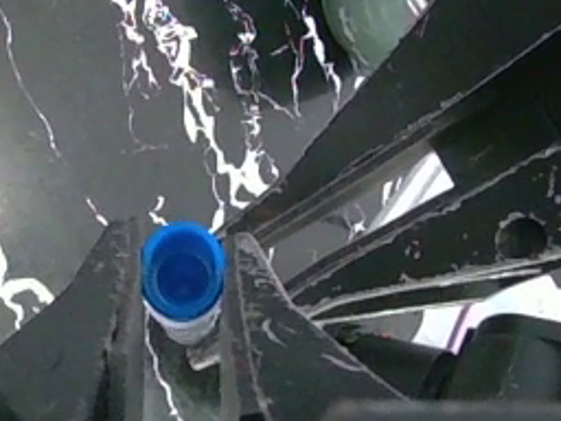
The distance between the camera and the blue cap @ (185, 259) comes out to 12.7 cm.
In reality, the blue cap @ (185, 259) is 1.2 cm wide.
